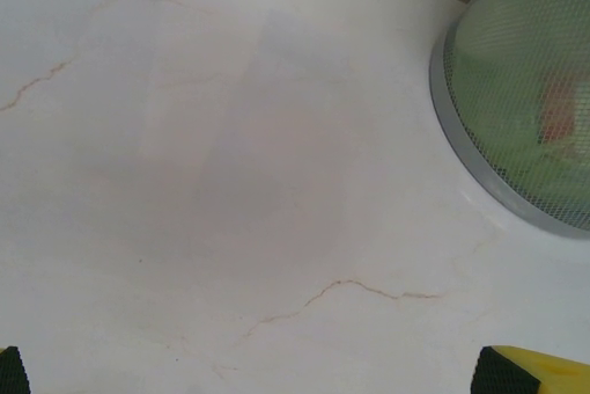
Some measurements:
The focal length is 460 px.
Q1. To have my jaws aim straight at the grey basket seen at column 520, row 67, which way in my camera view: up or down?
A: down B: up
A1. B

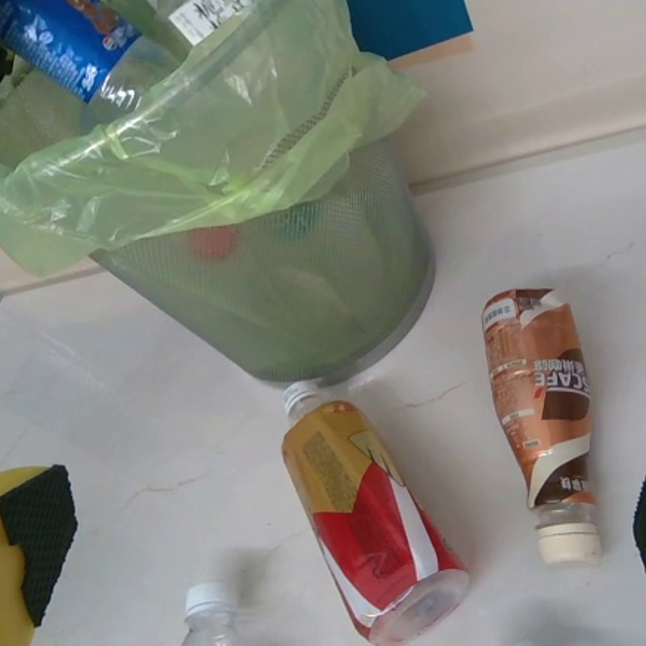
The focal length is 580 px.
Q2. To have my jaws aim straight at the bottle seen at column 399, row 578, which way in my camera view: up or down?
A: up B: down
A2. B

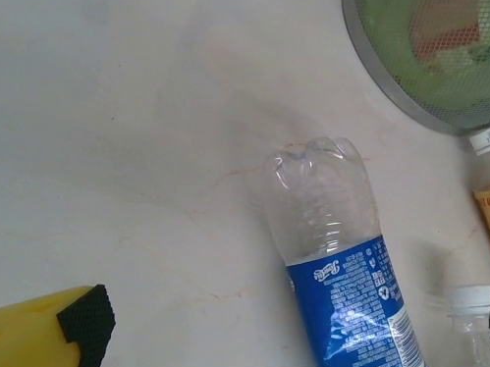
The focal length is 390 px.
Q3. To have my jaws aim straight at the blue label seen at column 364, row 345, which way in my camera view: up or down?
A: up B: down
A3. B

